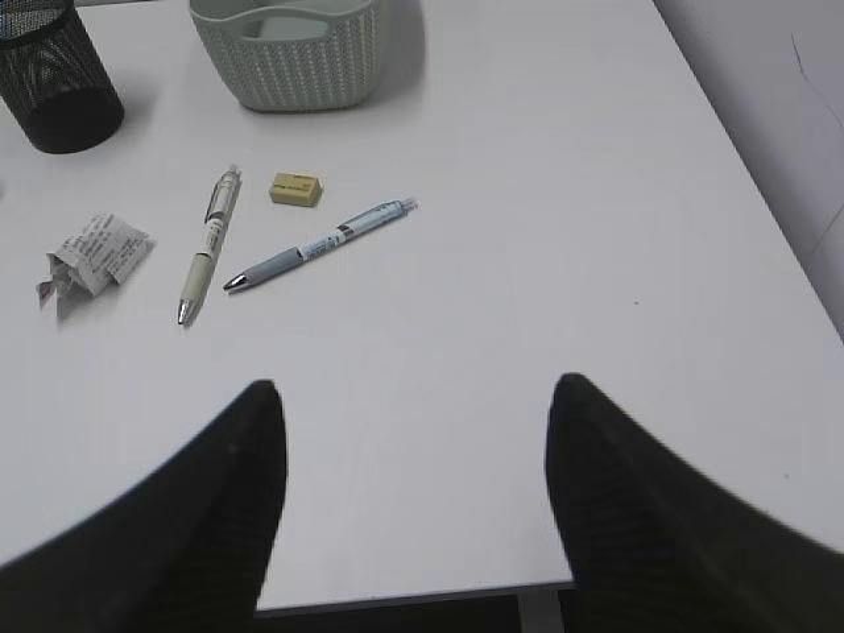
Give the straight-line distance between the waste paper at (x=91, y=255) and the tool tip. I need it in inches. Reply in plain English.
Straight-line range from the fingertips to the waste paper at (x=91, y=255): 14.0 in.
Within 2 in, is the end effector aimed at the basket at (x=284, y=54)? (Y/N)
N
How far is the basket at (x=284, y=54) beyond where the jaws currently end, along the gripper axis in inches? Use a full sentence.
Along the gripper's pointing direction, the basket at (x=284, y=54) lies ahead of the fingertips by 16.3 in.
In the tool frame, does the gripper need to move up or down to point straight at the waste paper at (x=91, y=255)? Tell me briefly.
Move down.
